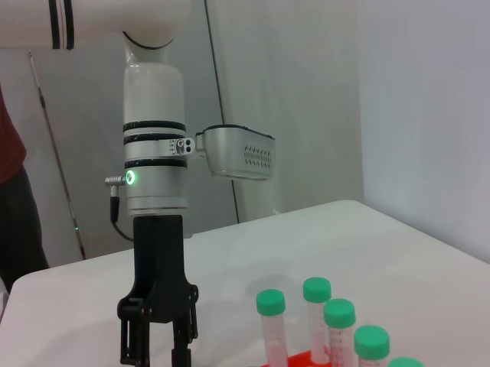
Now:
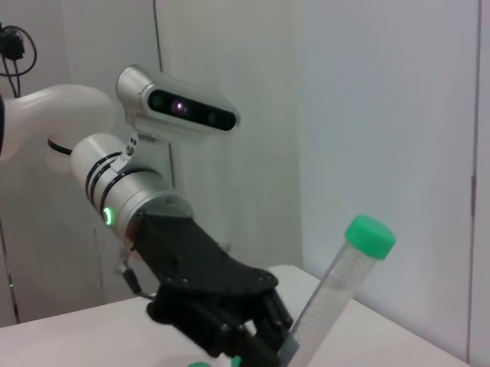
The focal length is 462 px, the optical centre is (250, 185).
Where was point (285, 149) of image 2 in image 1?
[342, 81]
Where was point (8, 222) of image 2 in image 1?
[69, 168]
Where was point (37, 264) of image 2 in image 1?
[98, 208]
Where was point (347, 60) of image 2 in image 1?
out of view
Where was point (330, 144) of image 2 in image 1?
[396, 69]
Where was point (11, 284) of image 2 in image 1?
[76, 227]
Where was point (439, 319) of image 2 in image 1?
out of view
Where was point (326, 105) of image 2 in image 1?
[392, 25]
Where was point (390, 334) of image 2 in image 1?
[463, 270]
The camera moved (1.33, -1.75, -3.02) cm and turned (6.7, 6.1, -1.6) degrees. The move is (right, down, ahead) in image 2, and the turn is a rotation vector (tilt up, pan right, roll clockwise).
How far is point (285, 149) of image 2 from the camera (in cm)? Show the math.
In image 1: (342, 81)
Lens distortion: small
Without the rotation = (342, 81) rotated by (-6.7, -6.1, 1.6) degrees = (292, 140)
Shift in y = 140 - 149 = -9 px, too small to triangulate
Depth: about 103.0 cm
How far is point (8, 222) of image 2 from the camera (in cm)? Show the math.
In image 1: (69, 168)
Lens distortion: small
Without the rotation = (69, 168) rotated by (-6.7, -6.1, 1.6) degrees = (9, 217)
Shift in y = 217 - 222 = -5 px, too small to triangulate
Depth: about 158.2 cm
